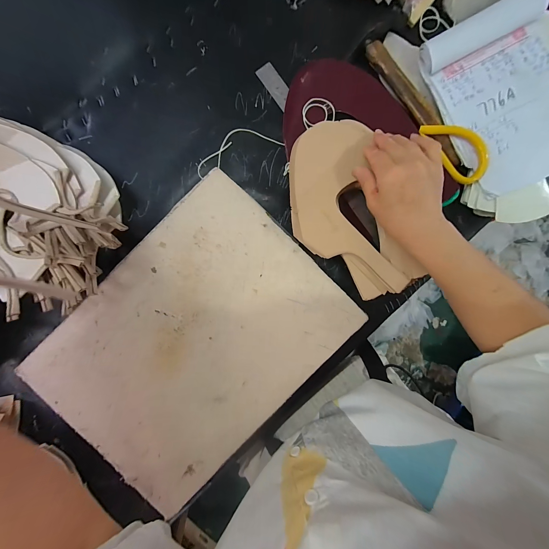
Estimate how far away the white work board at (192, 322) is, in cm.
32.8
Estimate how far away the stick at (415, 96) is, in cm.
33.0
